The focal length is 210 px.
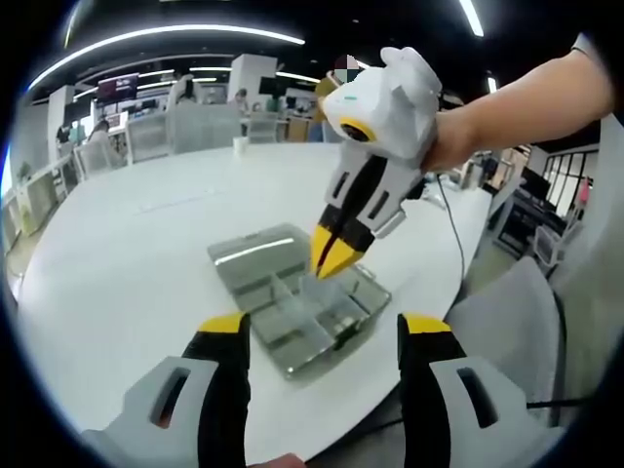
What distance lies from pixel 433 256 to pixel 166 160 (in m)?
1.137

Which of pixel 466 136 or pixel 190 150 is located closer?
pixel 466 136

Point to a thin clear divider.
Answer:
[317, 286]

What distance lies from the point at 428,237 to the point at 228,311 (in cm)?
47.8

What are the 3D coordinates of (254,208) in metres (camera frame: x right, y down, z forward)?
(-0.158, -0.046, 0.478)

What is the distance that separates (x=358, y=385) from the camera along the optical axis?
18.1cm

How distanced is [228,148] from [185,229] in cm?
80.2

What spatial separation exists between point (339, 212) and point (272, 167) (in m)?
0.657

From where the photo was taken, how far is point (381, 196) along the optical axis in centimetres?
16.4

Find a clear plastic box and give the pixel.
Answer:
[336,327]

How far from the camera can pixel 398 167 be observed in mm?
155

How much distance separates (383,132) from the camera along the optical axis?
114mm

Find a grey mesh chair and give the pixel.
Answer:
[526,322]

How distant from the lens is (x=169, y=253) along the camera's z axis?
0.300 meters

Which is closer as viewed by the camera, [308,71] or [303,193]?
[303,193]

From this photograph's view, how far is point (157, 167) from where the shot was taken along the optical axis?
0.676 metres

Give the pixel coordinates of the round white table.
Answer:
[136,253]

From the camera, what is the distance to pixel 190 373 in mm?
47

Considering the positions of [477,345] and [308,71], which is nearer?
[477,345]

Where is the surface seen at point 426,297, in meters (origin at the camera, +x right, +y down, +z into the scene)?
(0.182, 0.121, 0.308)

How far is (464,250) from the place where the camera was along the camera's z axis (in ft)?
1.504
